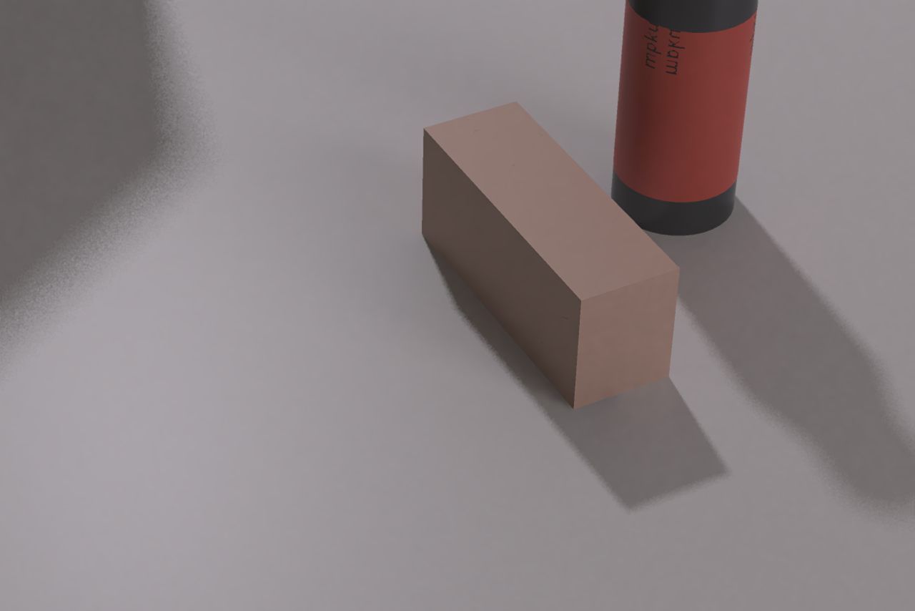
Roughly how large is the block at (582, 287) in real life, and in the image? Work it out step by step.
True span ≈ 11.9 cm
Edge pixels: (440, 123), (661, 378)
Span in pixels = sqrt((661 - 440)^2 + (378 - 123)^2) = 337 px
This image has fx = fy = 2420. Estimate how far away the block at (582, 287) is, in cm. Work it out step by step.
Distance = focal length * true span / span in pixels = 2420 * 11.9 / 337 = 85.5 cm
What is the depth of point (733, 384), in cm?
80.3
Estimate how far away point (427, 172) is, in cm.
84.3
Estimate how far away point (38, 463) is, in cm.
76.5
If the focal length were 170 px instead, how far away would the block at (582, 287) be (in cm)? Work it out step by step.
Distance = focal length * true span / span in pixels = 170 * 11.9 / 337 = 6.0 cm
